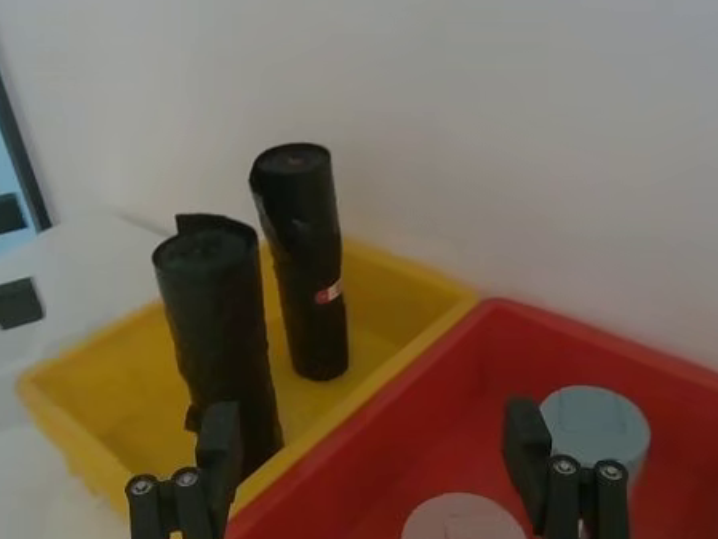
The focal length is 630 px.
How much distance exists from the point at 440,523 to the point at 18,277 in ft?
1.525

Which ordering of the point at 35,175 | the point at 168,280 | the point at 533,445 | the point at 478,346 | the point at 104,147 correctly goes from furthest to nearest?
the point at 35,175 → the point at 104,147 → the point at 478,346 → the point at 168,280 → the point at 533,445

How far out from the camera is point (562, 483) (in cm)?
14.3

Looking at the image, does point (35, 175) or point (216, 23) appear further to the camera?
point (35, 175)

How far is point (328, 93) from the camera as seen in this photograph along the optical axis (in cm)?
43.6

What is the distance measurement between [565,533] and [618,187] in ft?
0.807

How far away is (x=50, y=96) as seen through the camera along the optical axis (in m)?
0.686

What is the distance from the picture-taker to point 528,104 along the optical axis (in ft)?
1.146

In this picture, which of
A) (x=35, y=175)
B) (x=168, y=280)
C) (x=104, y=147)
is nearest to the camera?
(x=168, y=280)

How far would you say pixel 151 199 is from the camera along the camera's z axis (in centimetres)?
64.2

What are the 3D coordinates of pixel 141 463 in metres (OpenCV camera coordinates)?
(-0.135, 0.120, 0.384)

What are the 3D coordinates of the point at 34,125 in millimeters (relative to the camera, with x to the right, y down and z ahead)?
(-389, -172, 742)

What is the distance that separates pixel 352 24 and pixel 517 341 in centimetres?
22.4

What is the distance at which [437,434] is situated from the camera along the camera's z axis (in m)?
0.378

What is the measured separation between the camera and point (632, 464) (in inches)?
10.77

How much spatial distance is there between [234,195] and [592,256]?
12.23 inches

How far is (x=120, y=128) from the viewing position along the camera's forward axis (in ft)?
2.038

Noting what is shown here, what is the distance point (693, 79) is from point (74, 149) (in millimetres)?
631

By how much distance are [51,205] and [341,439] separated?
660 mm

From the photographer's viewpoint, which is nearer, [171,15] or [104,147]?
[171,15]

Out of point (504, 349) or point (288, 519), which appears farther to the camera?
point (504, 349)

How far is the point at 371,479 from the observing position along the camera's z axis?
0.335 meters

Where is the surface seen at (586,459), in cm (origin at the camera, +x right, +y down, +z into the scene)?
(9.8, 8.3, 27.2)
